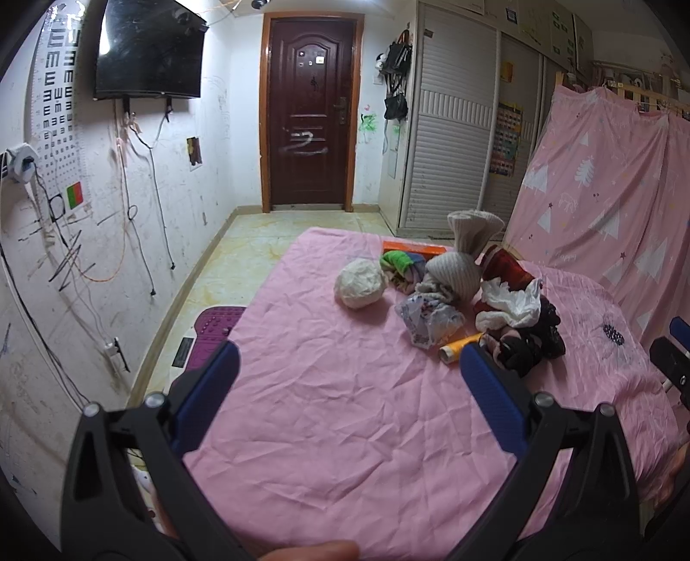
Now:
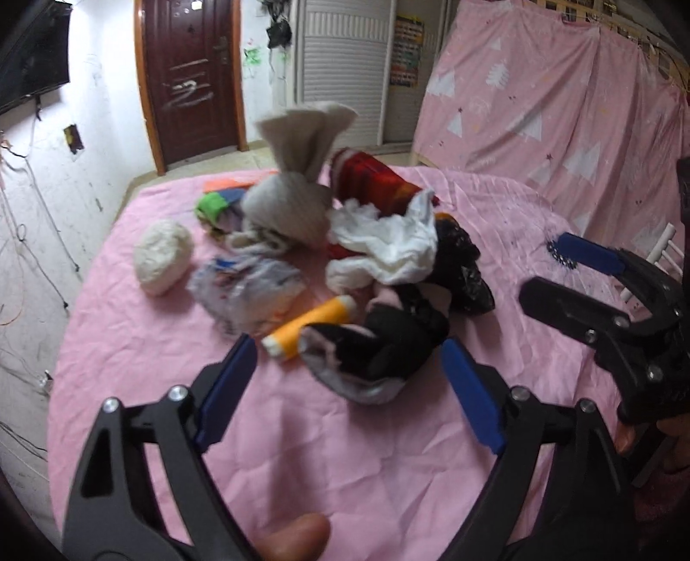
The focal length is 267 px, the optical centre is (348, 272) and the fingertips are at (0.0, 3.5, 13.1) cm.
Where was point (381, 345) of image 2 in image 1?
[512, 353]
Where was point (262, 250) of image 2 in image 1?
[440, 297]
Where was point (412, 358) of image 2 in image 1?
[524, 365]
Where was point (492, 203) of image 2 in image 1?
[570, 294]
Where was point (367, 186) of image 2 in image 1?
[506, 271]
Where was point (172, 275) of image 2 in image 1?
[374, 297]
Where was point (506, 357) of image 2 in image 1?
[568, 386]
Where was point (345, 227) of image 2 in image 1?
[492, 293]
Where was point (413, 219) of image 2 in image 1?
[530, 294]
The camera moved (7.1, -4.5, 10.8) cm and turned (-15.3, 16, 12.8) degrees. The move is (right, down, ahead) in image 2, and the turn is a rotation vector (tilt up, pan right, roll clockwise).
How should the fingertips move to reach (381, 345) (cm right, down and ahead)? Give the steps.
Match in image 1: (512, 353)
Lens distortion: too large to triangulate
Depth ≈ 11.5 cm
Right of the camera = (x - centre x) × depth / focal length = (381 - 348) × 11.5 / 267 = 1.4 cm
Down from the camera = (y - centre y) × depth / focal length = (345 - 272) × 11.5 / 267 = 3.1 cm
From the fingertips = (right, down, depth) - fingertips = (1.4, 3.1, 11.5) - (0.0, 3.5, 13.1) = (1.4, -0.4, -1.6) cm
Between the fingers? yes
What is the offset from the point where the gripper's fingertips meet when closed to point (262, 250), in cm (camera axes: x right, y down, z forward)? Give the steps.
Match in image 1: (440, 297)
Lens distortion: too large to triangulate
Depth ≈ 16.8 cm
Right of the camera ≈ -5.6 cm
Down from the camera ≈ -1.5 cm
From the fingertips = (right, down, depth) - fingertips = (-5.6, -1.5, 16.8) - (0.0, 3.5, 13.1) = (-5.6, -5.0, 3.7) cm
Between the fingers? no
